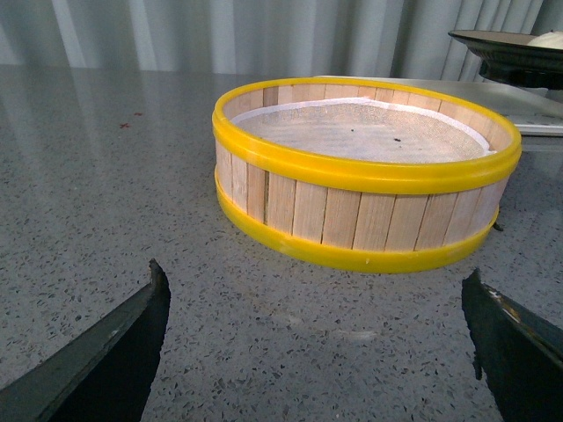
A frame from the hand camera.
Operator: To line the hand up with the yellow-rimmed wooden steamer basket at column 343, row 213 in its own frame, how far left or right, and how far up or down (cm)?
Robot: 2.4 cm right; 2.2 cm down
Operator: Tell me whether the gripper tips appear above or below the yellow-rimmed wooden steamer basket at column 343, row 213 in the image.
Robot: below
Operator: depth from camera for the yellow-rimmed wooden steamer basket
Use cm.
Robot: around 18.5 cm
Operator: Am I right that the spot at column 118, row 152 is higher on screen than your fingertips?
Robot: yes
